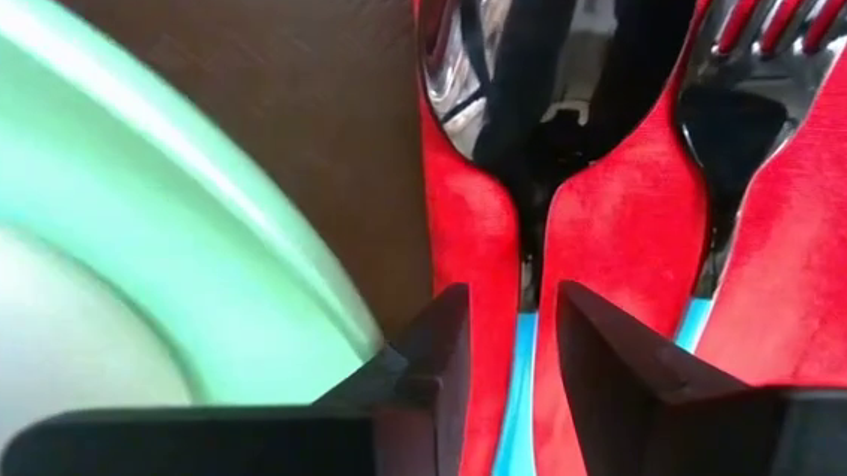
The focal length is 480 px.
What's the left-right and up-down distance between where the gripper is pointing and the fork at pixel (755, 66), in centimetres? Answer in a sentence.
To center the fork at pixel (755, 66) on the tool axis, the gripper moves 4.2 cm to the right and 5.1 cm up.
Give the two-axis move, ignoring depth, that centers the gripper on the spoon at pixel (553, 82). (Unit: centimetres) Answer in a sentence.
To face the spoon at pixel (553, 82) head-on, the hand should translate 0.6 cm to the right and 4.8 cm up.
